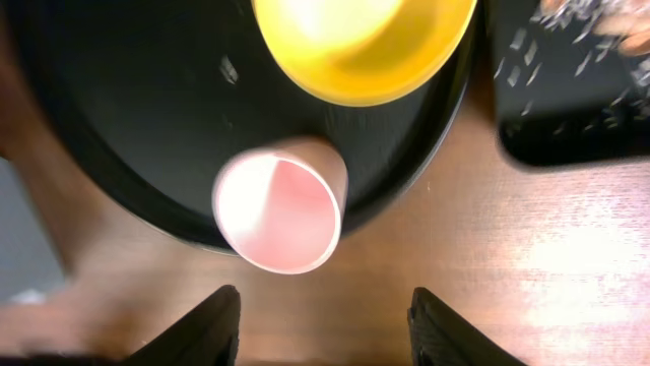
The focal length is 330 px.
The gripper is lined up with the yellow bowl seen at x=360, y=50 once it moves 2 centimeters right and 6 centimeters up.
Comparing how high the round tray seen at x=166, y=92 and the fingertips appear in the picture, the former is higher.
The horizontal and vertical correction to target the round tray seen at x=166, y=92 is 14 centimeters left and 2 centimeters up.
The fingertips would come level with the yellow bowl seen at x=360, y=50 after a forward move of 17 centimeters.
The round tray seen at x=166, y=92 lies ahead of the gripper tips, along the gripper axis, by 22 centimeters.
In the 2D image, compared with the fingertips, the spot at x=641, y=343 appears lower.
